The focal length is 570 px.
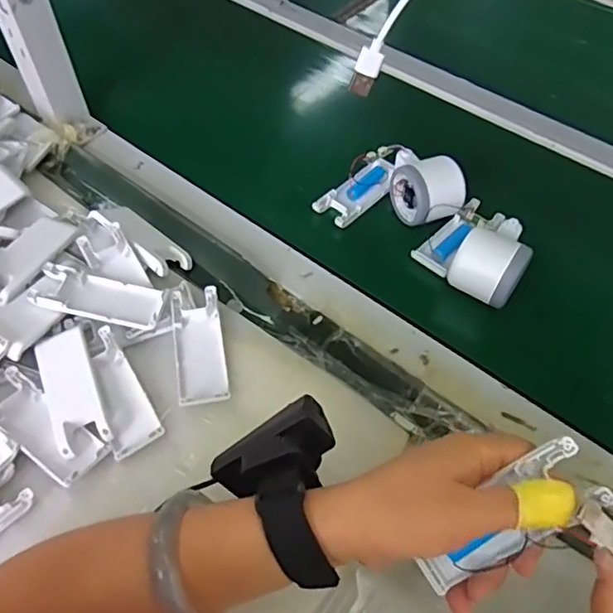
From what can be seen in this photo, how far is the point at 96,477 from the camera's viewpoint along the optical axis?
0.408 meters

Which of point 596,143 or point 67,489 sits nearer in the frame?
point 67,489

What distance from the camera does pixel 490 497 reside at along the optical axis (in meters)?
0.275

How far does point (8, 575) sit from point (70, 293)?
0.747 feet

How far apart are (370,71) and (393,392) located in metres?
0.245

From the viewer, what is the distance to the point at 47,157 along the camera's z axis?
0.594m

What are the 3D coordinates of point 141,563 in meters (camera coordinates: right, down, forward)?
(-0.085, 0.133, 0.294)

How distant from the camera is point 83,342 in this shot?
0.453 metres

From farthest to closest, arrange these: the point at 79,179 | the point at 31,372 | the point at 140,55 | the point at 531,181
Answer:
the point at 531,181 → the point at 140,55 → the point at 79,179 → the point at 31,372

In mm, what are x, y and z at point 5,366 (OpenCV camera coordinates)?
(-229, 46, 432)

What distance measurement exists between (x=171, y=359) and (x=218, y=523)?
18.8 cm

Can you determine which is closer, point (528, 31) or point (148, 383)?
point (148, 383)

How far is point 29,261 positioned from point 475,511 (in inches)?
15.69

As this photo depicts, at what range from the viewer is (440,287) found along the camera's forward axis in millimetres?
526

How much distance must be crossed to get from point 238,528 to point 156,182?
0.405 m

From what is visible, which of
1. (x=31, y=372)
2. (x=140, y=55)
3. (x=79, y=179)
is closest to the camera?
(x=31, y=372)

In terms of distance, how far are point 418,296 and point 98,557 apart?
1.152ft

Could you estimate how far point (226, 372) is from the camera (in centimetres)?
44.6

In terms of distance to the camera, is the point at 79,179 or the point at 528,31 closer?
the point at 79,179

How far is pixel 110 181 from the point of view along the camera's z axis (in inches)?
23.01

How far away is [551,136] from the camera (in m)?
0.646

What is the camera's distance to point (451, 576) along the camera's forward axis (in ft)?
1.030

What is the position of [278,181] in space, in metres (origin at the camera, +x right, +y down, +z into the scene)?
(-0.039, -0.176, 0.799)
